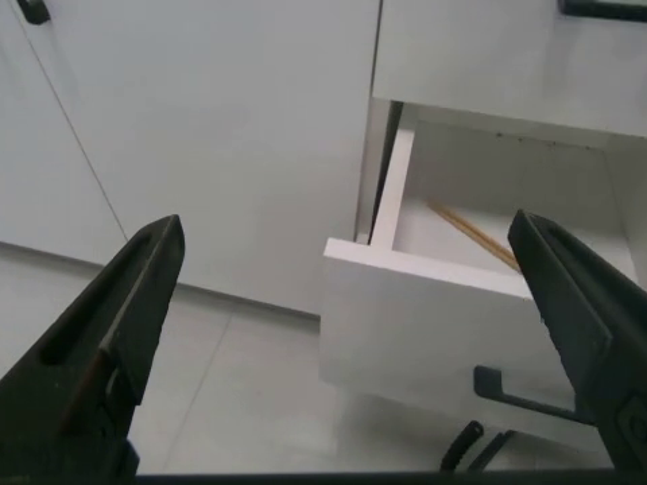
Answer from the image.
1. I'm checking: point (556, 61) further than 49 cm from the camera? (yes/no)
no
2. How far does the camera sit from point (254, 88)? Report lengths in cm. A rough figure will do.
42
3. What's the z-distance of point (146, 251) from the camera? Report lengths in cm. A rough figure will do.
11
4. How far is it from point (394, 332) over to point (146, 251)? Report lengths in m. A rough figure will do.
0.26
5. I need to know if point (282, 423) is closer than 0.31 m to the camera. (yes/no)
no
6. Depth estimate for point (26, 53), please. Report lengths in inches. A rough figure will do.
18
